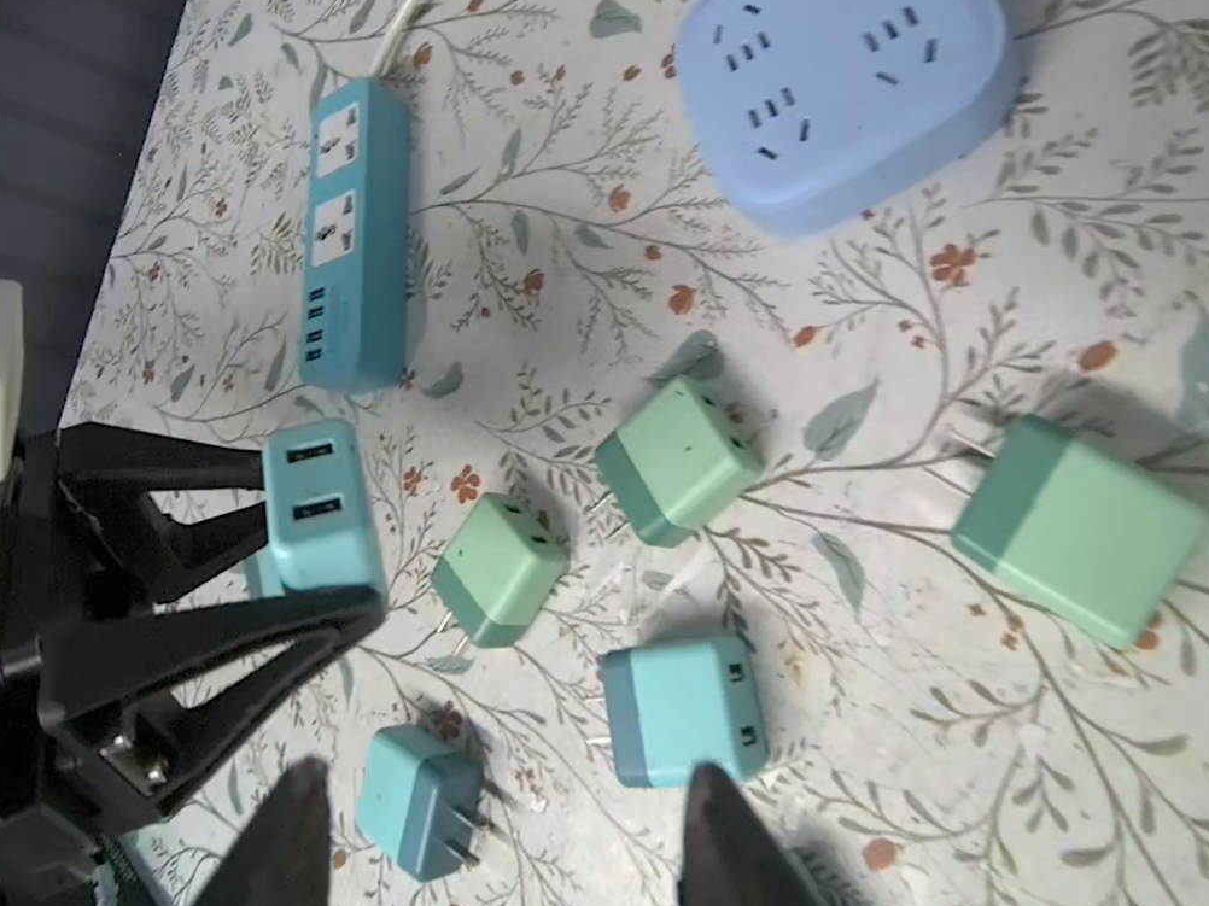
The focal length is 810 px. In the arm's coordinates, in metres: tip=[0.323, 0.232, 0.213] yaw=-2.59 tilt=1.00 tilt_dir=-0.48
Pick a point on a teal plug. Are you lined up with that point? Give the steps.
Teal plug: pixel (1074, 525)
Going straight down, the gripper lands at: (923, 705)
Gap right in the picture ~ 0.049 m
Gap up in the picture ~ 0.044 m
Picture right, in the arm's axes = (cos(yaw), sin(yaw)) = (cos(-2.59), sin(-2.59)) = (-0.852, -0.524)
Picture up, in the arm's axes = (-sin(yaw), cos(yaw)) = (0.524, -0.852)
Move = gap right * picture right + gap up * picture up = 0.049 * (-0.852, -0.524) + 0.044 * (0.524, -0.852) = (-0.019, -0.063) m
New position = tip + move = (0.323, 0.232) + (-0.019, -0.063) = (0.304, 0.169) m
Distance to move = sqrt((-0.019)**2 + (-0.063)**2) = 0.066 m
Lined up (within 0.02 m)? 0.066 >= 0.02, so no
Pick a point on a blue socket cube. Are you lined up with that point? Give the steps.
Blue socket cube: pixel (681, 690)
Going straight down, the gripper lands at: (923, 705)
Gap right in the picture ~ -0.068 m
Gap up in the picture ~ 0.004 m
Picture right, in the arm's axes = (cos(yaw), sin(yaw)) = (cos(-2.59), sin(-2.59)) = (-0.852, -0.524)
Picture up, in the arm's axes = (-sin(yaw), cos(yaw)) = (0.524, -0.852)
Move = gap right * picture right + gap up * picture up = -0.068 * (-0.852, -0.524) + 0.004 * (0.524, -0.852) = (0.060, 0.032) m
New position = tip + move = (0.323, 0.232) + (0.060, 0.032) = (0.383, 0.264) m
Distance to move = sqrt(0.060**2 + 0.032**2) = 0.068 m
Lined up (within 0.02 m)? 0.068 >= 0.02, so no
